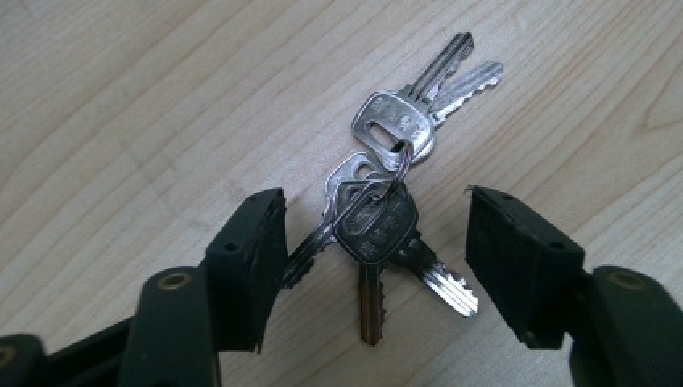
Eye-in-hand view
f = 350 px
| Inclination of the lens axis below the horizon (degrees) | 85° |
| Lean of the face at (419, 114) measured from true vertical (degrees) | 87° |
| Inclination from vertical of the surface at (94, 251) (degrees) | 90° |
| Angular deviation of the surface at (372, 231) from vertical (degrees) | 85° |
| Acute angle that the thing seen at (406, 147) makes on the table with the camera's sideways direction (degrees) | 68° |
